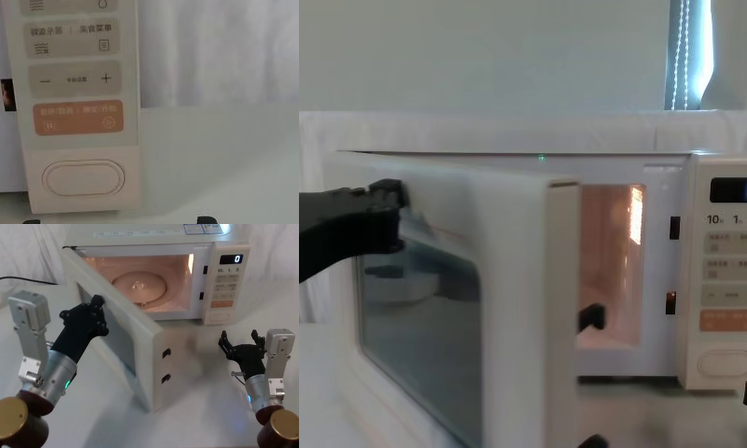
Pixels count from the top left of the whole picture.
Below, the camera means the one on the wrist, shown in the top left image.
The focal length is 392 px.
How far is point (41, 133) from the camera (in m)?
0.258
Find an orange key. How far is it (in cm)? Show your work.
Position in the image: (79, 120)
Endpoints: (34, 120), (123, 115)
Size in pixels = √((123 − 34)² + (120 − 115)²) = 89 px
Real size ≈ 5.8 cm
Depth = focal length × real size ÷ size in pixels = 392 × 5.8 ÷ 89 = 25.5 cm
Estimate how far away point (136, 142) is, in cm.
26.1
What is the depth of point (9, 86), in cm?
25.7
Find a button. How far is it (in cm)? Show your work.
Position in the image: (82, 178)
Endpoints: (44, 181), (124, 177)
Size in pixels = √((124 − 44)² + (181 − 177)²) = 80 px
Real size ≈ 5.6 cm
Depth = focal length × real size ÷ size in pixels = 392 × 5.6 ÷ 80 = 27.4 cm
